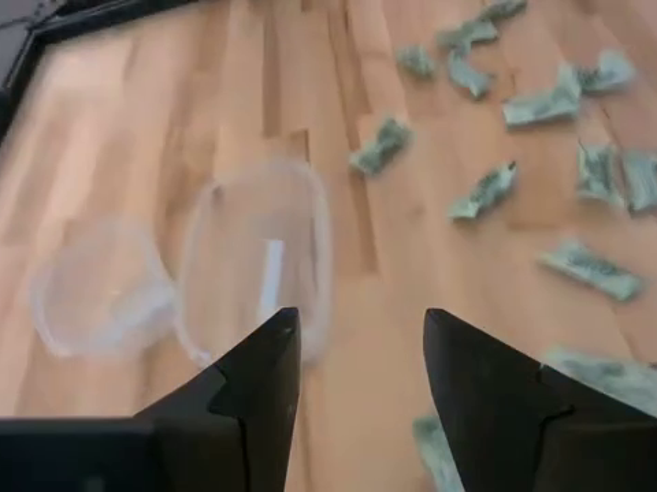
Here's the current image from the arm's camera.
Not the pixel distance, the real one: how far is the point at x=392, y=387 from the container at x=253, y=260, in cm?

around 13.8 centimeters

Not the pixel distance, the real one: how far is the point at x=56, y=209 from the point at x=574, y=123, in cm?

around 45.3 centimeters

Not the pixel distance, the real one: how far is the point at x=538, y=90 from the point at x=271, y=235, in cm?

around 24.1 centimeters

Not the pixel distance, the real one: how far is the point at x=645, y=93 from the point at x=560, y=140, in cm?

around 7.4 centimeters

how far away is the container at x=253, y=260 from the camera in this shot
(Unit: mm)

around 333 millimeters

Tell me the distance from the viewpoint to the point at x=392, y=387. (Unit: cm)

around 26.3 centimeters

